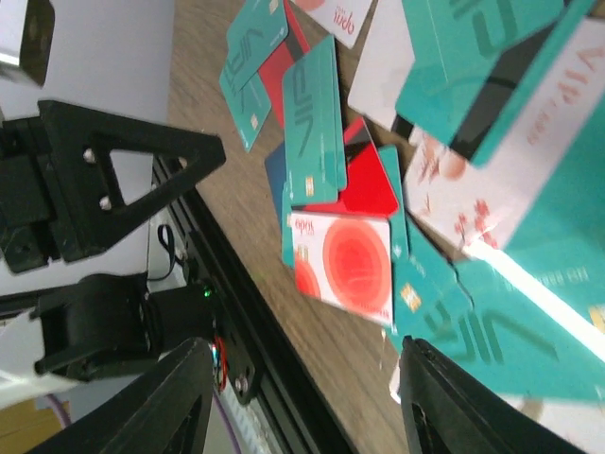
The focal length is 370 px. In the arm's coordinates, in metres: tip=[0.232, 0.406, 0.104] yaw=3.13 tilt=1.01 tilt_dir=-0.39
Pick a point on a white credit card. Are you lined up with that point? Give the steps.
White credit card: at (388, 59)
Where the gripper would land if lowered vertically: (491, 300)
Offset right in the image ≈ -0.054 m
Offset up in the image ≈ 0.103 m
Image right, in the arm's axes = (cos(yaw), sin(yaw)) = (cos(3.13), sin(3.13)) = (-1.000, 0.012)
Image up, in the arm's axes = (-sin(yaw), cos(yaw)) = (-0.012, -1.000)
Move = offset right × image right + offset up × image up = -0.054 × (-1.000, 0.012) + 0.103 × (-0.012, -1.000) = (0.053, -0.104) m
Goal = tip + move = (0.232, 0.406) + (0.053, -0.104) = (0.285, 0.302) m
Distance to move = √(0.053² + (-0.104)²) = 0.117 m
Lined up (within 0.02 m)? 0.117 ≥ 0.02, so no
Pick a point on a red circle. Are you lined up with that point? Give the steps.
Red circle: at (355, 255)
Where the gripper would land if lowered vertically: (491, 300)
Offset right in the image ≈ -0.074 m
Offset up in the image ≈ 0.006 m
Image right, in the arm's axes = (cos(yaw), sin(yaw)) = (cos(3.13), sin(3.13)) = (-1.000, 0.012)
Image up, in the arm's axes = (-sin(yaw), cos(yaw)) = (-0.012, -1.000)
Move = offset right × image right + offset up × image up = -0.074 × (-1.000, 0.012) + 0.006 × (-0.012, -1.000) = (0.074, -0.007) m
Goal = tip + move = (0.232, 0.406) + (0.074, -0.007) = (0.306, 0.399) m
Distance to move = √(0.074² + (-0.007)²) = 0.074 m
Lined up (within 0.02 m)? 0.074 ≥ 0.02, so no
